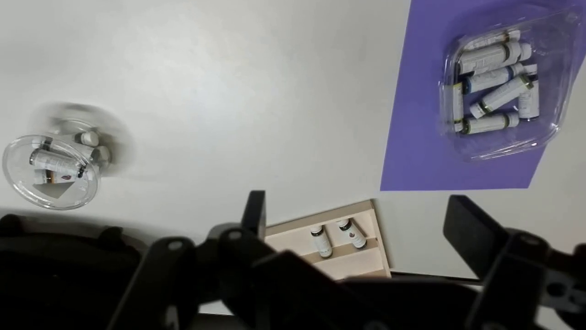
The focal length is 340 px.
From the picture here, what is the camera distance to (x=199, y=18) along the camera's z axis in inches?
16.68

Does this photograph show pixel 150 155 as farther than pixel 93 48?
Yes

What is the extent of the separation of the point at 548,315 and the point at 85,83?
97.5 centimetres

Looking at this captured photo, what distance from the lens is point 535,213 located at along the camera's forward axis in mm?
613

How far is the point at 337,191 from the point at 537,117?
0.321 metres

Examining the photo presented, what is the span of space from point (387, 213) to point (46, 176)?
54.4 centimetres

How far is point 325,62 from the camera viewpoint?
459mm

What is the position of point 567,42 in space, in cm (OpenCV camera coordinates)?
(36.4, -16.4, 44.7)

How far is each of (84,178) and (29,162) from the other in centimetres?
7.3

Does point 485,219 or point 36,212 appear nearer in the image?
point 485,219

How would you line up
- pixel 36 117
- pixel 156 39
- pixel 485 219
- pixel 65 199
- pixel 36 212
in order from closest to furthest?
pixel 485 219 < pixel 156 39 < pixel 36 117 < pixel 65 199 < pixel 36 212

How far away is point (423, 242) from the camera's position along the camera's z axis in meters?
0.640

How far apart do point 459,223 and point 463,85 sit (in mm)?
385

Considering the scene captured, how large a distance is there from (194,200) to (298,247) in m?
0.208

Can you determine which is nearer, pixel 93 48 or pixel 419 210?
pixel 93 48

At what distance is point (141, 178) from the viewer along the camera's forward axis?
1.772 feet

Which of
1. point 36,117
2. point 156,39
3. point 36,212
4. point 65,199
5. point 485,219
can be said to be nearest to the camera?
point 485,219

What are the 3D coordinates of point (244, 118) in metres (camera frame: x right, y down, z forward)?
(-0.073, -0.070, 0.495)

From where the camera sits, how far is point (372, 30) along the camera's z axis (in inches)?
17.32

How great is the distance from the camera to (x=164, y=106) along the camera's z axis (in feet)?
1.573

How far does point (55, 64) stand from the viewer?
0.444 meters

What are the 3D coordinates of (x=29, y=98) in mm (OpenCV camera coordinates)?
(-367, -94, 465)

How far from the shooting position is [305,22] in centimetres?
43.1
